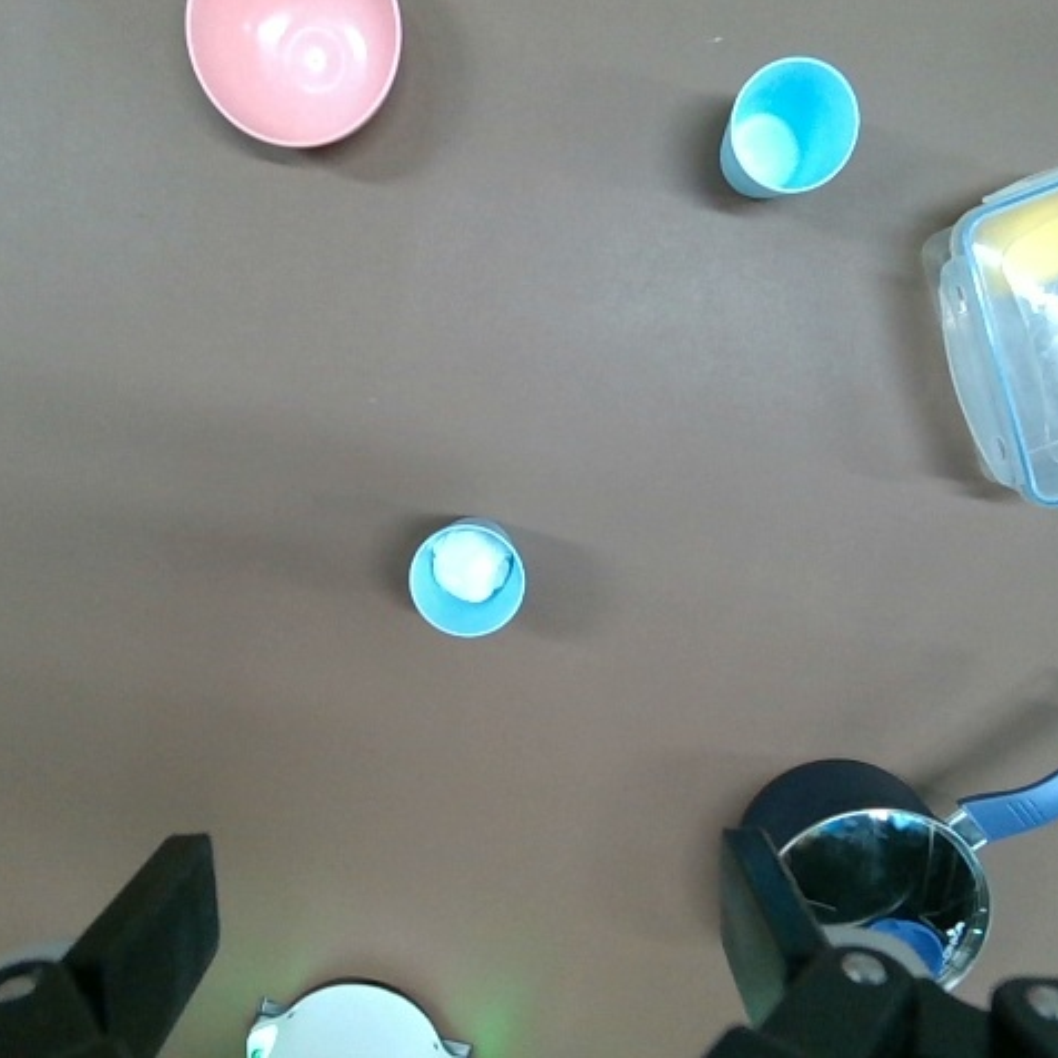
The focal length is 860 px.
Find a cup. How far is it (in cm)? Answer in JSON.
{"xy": [792, 134], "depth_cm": 57.1}
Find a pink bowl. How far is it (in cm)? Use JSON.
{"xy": [296, 67], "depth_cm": 57.2}
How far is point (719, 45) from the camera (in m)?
0.57
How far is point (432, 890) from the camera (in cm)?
70.9
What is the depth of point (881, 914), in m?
0.64
